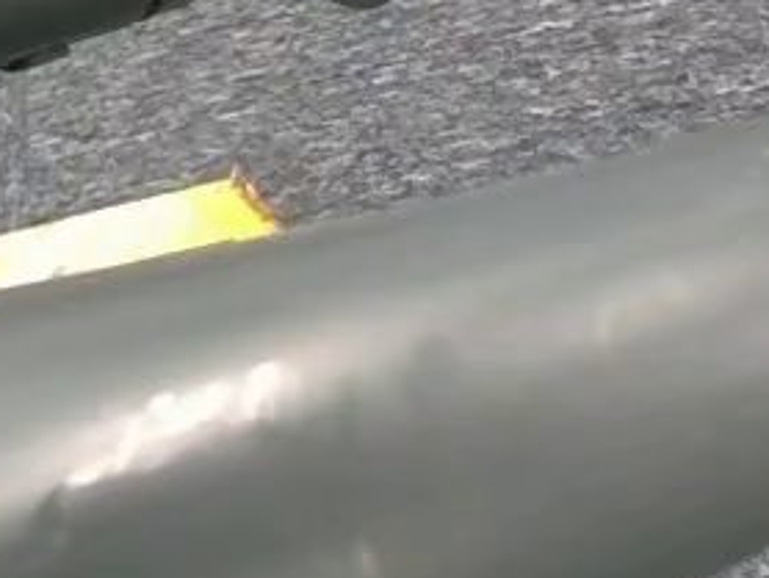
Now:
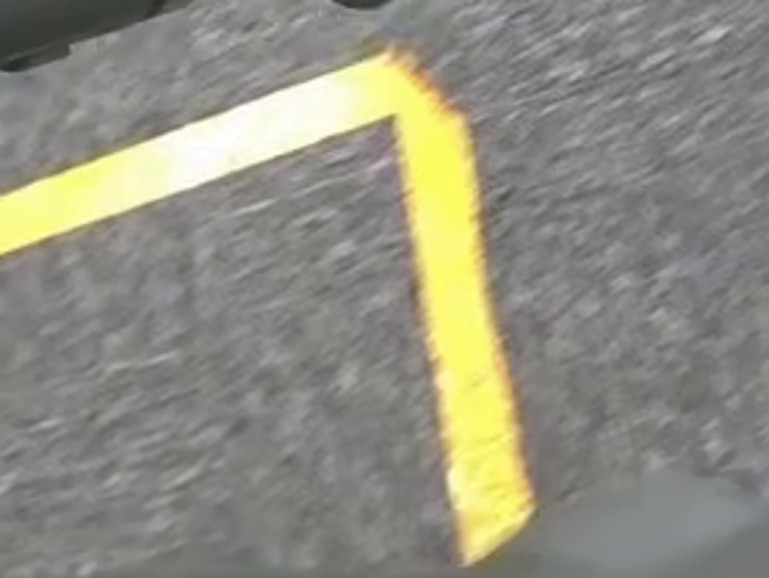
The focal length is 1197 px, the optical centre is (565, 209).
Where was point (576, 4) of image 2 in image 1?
[424, 150]
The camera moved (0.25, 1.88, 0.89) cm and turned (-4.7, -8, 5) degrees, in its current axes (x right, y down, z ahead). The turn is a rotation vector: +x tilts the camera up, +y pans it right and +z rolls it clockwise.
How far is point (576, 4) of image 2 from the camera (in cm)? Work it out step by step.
Same point in image 1: (424, 150)
Lens distortion: small
Corrected for the turn = (424, 150) rotated by (4.7, 8, -5) degrees = (582, 57)
Disparity in y = 57 - 4 = 53 px
Pixels from centre = 57 - 209 = -152 px
Depth = (focal length * move down - pixels from centre * move ahead) / disparity = (1197 * 1.88 - (-152) * 0.89) / 53 = (2250.36 - (-135.28)) / 53 = 2385.64 / 53 = 45.0 cm
